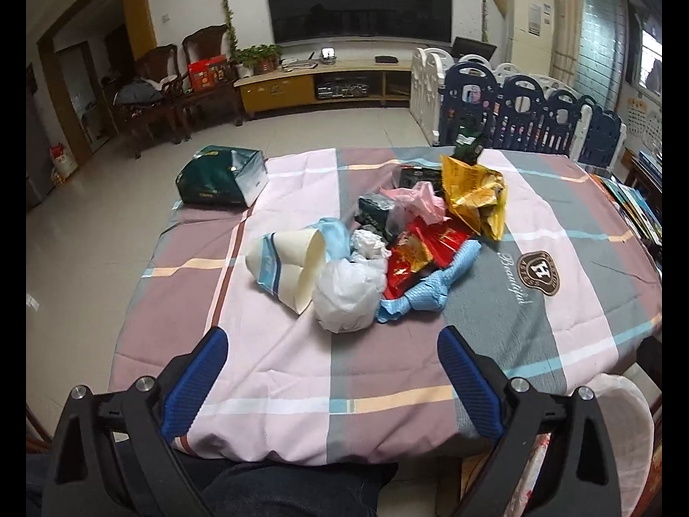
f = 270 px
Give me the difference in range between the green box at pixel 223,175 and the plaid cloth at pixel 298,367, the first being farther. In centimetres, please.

roughly 14.7 centimeters

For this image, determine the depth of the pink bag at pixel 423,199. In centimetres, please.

roughly 29.8 centimeters

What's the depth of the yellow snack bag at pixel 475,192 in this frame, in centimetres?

roughly 34.1 centimeters

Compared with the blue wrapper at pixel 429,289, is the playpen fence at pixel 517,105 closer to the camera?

no

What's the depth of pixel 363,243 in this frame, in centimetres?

roughly 31.8 centimeters

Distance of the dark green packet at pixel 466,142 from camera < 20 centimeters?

no

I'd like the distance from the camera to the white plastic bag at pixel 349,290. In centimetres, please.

roughly 24.3 centimeters

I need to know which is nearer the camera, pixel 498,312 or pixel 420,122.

pixel 498,312

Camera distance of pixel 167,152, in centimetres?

roughly 189.9 centimeters

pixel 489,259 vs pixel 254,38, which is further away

pixel 254,38

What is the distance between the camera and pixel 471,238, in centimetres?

roughly 35.7 centimeters

